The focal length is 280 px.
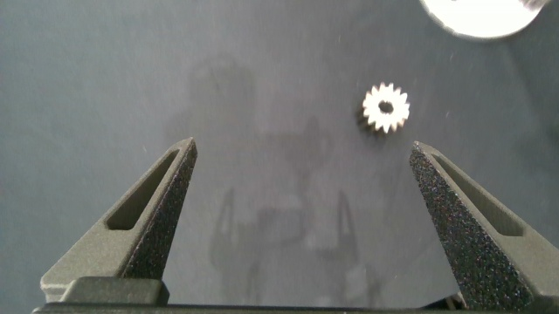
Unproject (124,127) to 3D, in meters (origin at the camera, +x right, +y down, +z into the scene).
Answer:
(-0.146, -0.027, 0.265)

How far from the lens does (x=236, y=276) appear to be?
0.249 m

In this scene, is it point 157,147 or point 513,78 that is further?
point 513,78

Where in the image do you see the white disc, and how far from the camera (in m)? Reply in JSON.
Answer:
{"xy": [477, 17], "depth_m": 0.294}

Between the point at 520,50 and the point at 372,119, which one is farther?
the point at 520,50

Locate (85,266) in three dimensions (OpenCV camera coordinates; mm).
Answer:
(-45, 26, 65)

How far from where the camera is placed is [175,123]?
26.8 centimetres

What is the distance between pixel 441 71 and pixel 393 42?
0.189ft

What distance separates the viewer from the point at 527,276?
6.6 centimetres

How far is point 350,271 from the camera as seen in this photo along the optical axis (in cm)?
25.4

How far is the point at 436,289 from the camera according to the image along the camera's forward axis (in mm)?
255

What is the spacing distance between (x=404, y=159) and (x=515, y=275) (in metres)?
0.217

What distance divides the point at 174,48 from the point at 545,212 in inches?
15.58

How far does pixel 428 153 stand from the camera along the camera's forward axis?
4.44 inches

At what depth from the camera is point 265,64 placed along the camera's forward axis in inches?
11.12

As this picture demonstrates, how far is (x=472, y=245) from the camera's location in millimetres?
83

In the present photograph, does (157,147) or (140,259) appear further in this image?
(157,147)

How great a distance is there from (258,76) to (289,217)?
140 mm
